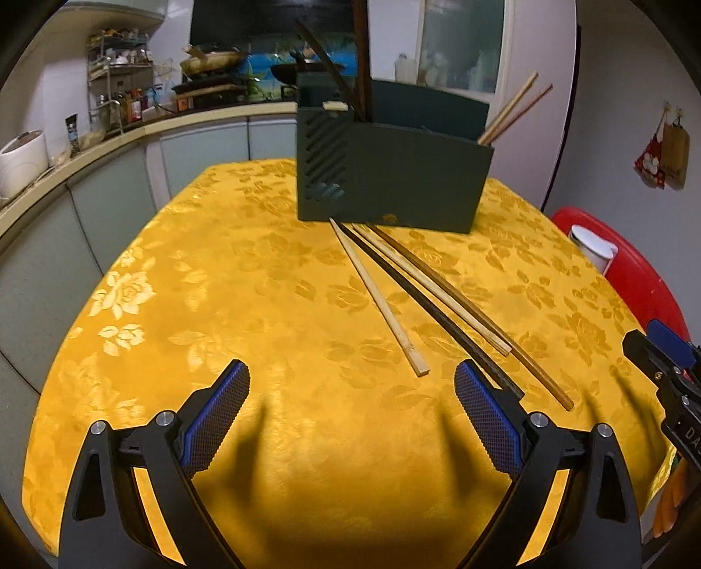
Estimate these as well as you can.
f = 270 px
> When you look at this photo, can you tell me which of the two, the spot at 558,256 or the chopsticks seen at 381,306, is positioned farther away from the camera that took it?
That's the spot at 558,256.
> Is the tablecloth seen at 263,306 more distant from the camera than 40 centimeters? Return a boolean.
false
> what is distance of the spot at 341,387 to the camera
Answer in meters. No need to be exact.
Somewhere near 0.15 meters.
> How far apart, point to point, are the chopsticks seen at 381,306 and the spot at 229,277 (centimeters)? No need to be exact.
Estimated: 13 centimeters.
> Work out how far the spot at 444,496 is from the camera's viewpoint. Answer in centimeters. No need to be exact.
Estimated at 10 centimeters.
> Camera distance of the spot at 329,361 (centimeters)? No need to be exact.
Close to 16 centimeters.
